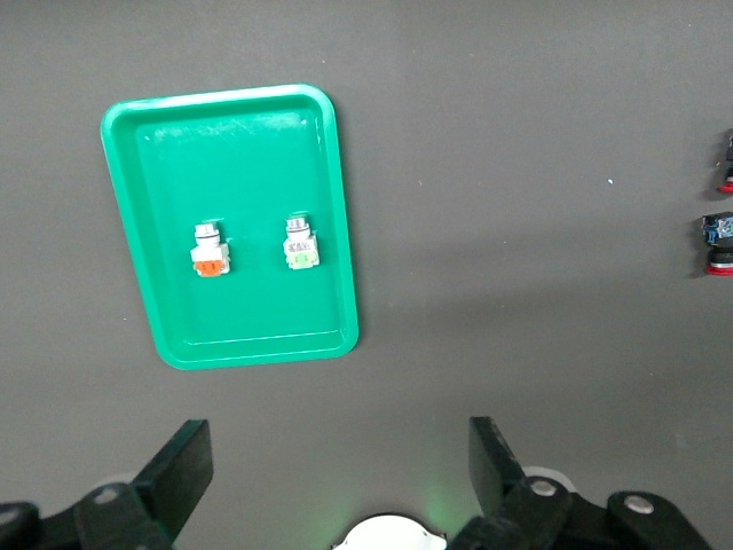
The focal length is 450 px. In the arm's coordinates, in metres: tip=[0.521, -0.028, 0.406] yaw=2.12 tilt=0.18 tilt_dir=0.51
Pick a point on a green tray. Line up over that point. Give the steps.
Green tray: pixel (252, 311)
Spot straight below the gripper: (363, 242)
Gap right in the picture ≈ -0.150 m
Gap up in the picture ≈ -0.090 m
Picture right, in the arm's axes = (cos(yaw), sin(yaw)) = (cos(2.12), sin(2.12)) = (-0.522, 0.853)
Picture up, in the arm's axes = (-sin(yaw), cos(yaw)) = (-0.853, -0.522)
Move = gap right × picture right + gap up × picture up = -0.150 × (-0.522, 0.853) + (-0.090) × (-0.853, -0.522) = (0.155, -0.081) m
New position = tip + move = (0.521, -0.028) + (0.155, -0.081) = (0.676, -0.109) m
Length of the move = √(0.155² + (-0.081)²) = 0.175 m
Lined up to begin with (within 0.02 m)? 0.175 ≥ 0.02, so no
